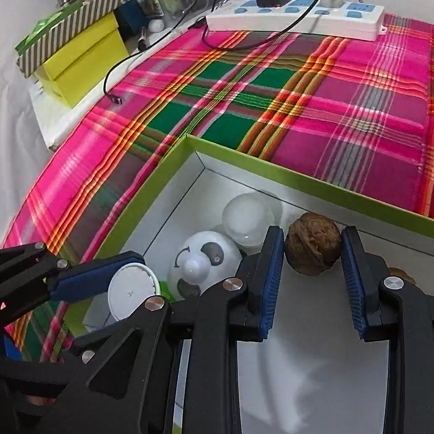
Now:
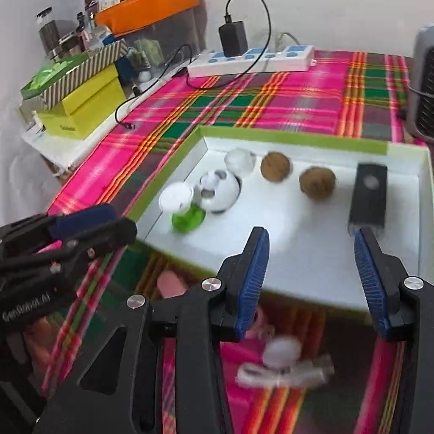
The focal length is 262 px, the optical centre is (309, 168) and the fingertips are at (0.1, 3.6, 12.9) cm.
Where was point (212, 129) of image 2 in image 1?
[209, 141]
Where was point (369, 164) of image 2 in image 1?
out of view
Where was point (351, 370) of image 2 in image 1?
out of view
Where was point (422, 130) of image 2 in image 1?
out of view
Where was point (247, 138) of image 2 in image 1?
[269, 176]
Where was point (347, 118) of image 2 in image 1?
out of view
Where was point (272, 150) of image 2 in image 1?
[313, 209]
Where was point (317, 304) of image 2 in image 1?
out of view
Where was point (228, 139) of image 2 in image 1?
[235, 166]
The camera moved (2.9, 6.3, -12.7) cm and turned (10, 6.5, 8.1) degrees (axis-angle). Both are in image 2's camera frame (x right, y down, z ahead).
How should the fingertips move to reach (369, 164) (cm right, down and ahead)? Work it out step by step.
Same point in image 1: out of view, so can't triangulate
Depth ≈ 22.2 cm
Right of the camera = (x - centre x) · depth / focal length = (369 - 309) · 22.2 / 262 = 5.1 cm
Down from the camera = (y - centre y) · depth / focal length = (164 - 168) · 22.2 / 262 = -0.3 cm
Offset = (right, down, depth) - fingertips = (5.1, -0.3, 22.2) - (0.1, 3.6, 12.9) = (5.0, -3.9, 9.3) cm
Between the fingers? no
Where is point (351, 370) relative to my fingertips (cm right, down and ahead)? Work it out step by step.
Same point in image 1: out of view, so can't triangulate
Depth ≈ 12.7 cm
Right of the camera ≈ 2.7 cm
Down from the camera ≈ 12.7 cm
Offset = (right, down, depth) - fingertips = (2.7, 12.7, 12.7) - (0.1, 3.6, 12.9) = (2.6, 9.1, -0.2) cm
Between the fingers? no
